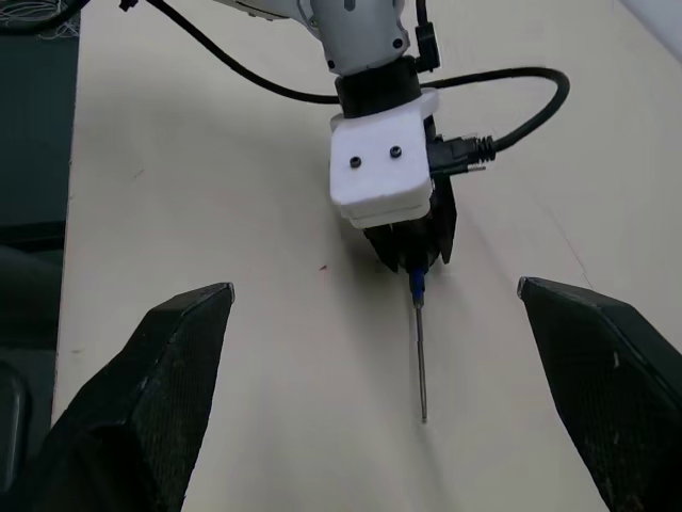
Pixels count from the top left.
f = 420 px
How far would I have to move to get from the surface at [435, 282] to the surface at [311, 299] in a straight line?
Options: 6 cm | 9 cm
9 cm
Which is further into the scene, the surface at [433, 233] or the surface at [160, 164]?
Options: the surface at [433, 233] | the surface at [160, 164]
the surface at [160, 164]
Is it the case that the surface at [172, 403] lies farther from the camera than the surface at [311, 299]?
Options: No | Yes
No
